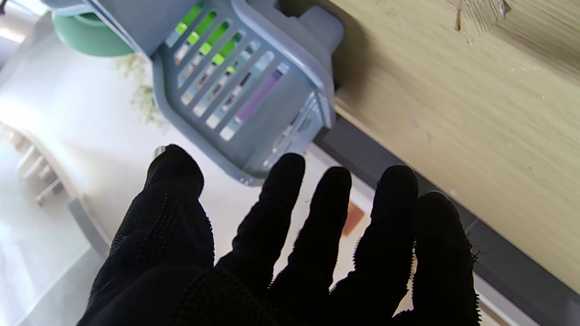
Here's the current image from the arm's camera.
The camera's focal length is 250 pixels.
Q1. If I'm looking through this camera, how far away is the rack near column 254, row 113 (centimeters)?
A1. 25.7 cm

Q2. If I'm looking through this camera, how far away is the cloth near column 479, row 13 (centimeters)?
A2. 15.3 cm

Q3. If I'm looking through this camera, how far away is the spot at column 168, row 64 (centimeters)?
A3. 26.9 cm

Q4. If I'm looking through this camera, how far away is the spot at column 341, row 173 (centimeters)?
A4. 14.4 cm

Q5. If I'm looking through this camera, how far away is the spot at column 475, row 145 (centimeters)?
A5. 28.8 cm

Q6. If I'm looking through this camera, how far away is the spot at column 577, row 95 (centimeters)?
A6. 15.1 cm

